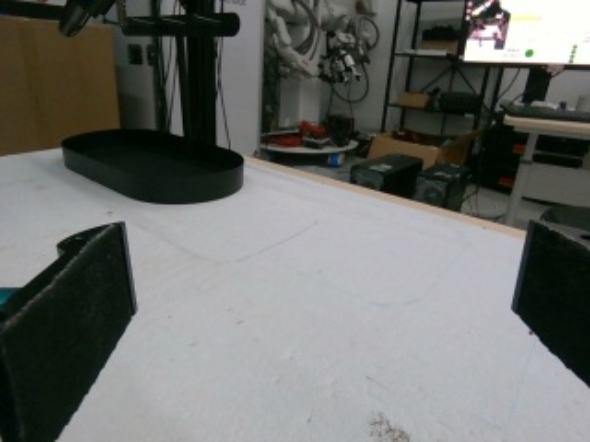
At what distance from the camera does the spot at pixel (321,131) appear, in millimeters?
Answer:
3253
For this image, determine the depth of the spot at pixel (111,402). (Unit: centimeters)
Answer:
18.7
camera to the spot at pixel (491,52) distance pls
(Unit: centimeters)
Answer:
153.4
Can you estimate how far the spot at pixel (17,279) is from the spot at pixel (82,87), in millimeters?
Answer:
1817
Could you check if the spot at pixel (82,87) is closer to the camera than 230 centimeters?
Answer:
yes
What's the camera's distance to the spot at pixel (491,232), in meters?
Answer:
0.404
